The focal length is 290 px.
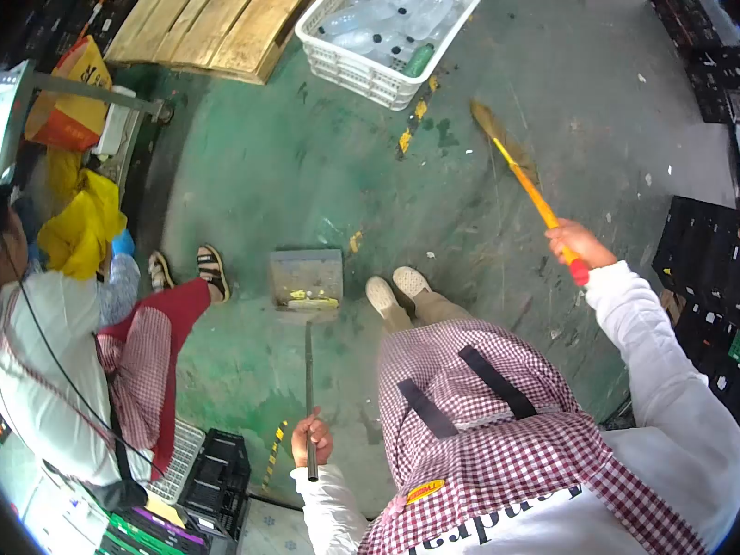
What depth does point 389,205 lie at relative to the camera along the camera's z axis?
39.27 inches

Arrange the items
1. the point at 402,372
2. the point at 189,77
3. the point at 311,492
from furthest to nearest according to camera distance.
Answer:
the point at 189,77 > the point at 402,372 > the point at 311,492

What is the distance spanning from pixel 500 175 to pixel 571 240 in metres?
0.71

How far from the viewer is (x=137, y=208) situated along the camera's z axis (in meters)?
0.89

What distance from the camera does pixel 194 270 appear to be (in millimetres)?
958

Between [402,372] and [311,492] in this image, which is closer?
[311,492]

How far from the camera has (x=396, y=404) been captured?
0.51 metres

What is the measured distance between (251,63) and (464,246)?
40.51 inches

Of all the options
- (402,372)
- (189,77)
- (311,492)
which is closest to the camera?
(311,492)

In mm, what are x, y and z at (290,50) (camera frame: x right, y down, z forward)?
(-297, -829, 770)

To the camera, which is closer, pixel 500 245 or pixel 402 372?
pixel 402 372

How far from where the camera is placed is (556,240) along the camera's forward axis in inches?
16.19

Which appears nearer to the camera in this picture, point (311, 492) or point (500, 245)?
point (311, 492)

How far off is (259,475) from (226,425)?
1.354ft

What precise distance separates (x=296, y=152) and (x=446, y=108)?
0.56 m

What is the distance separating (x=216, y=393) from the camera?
3.777ft

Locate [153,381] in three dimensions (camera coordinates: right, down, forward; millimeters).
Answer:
(-469, 226, 455)

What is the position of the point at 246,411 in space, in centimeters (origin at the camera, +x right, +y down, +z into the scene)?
(-59.4, 64.5, 117.2)

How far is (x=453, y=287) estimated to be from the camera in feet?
3.60

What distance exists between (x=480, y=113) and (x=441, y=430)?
0.99m

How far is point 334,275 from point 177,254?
63.3 centimetres

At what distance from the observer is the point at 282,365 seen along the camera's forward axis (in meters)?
1.12

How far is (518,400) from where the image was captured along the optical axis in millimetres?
369
